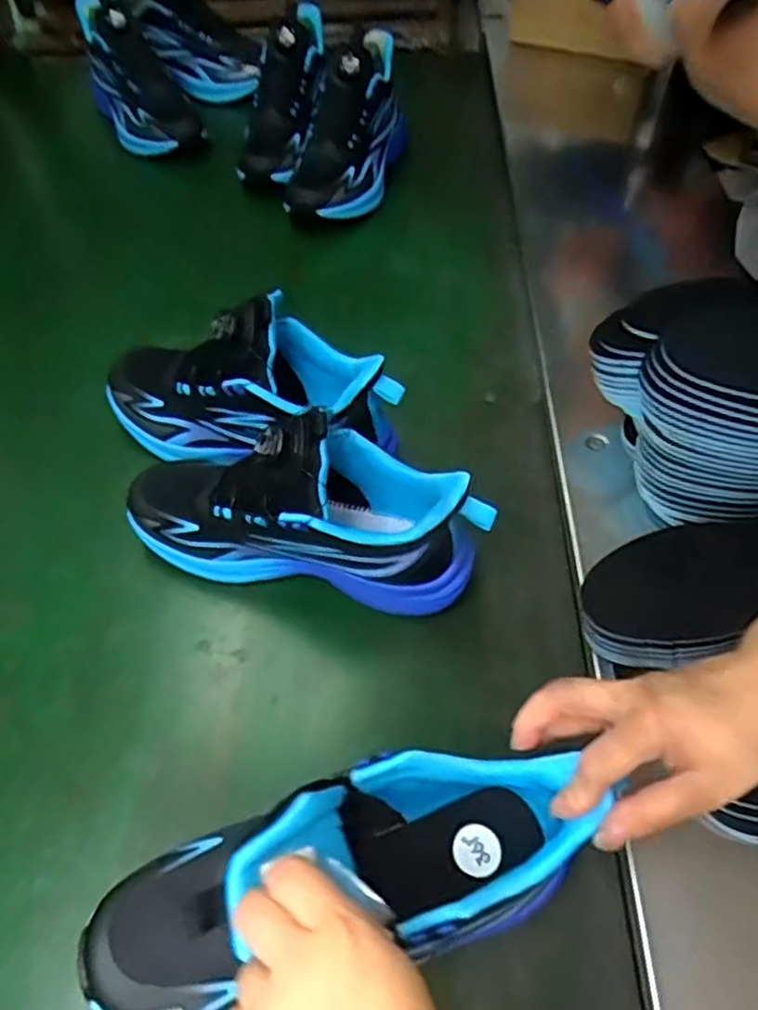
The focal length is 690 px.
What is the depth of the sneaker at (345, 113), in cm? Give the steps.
Edges: (388, 31), (328, 222)
Actual size across the view ≈ 23.9 cm
Size in the image = √((388 − 328)² + (222 − 31)²) = 200 px
Depth = focal length × actual size ÷ size in the image = 690 × 23.9 ÷ 200 = 82.5 cm
